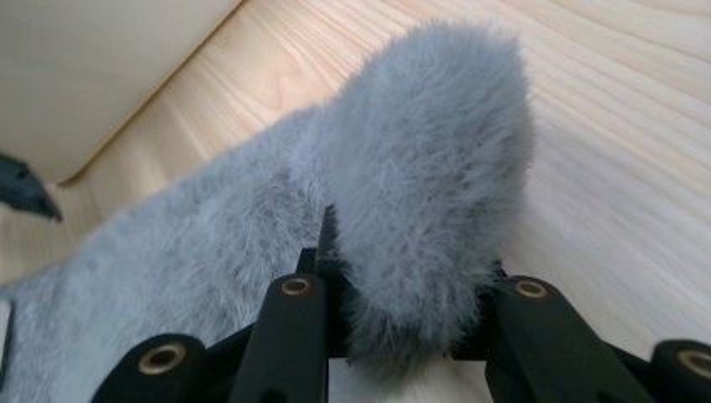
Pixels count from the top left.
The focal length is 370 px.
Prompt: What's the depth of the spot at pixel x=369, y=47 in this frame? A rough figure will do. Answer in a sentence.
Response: The spot at pixel x=369, y=47 sits 0.19 metres from the camera.

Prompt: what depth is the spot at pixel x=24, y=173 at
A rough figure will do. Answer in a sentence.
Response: Measured from the camera, the spot at pixel x=24, y=173 is 0.13 metres away.

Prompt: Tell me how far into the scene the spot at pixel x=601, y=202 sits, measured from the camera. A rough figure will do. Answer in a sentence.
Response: The distance between the lens and the spot at pixel x=601, y=202 is 0.12 metres.

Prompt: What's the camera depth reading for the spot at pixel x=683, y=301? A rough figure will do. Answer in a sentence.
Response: The distance between the lens and the spot at pixel x=683, y=301 is 0.10 metres.

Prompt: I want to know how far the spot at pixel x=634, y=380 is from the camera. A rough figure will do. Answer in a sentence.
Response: The spot at pixel x=634, y=380 sits 0.05 metres from the camera.

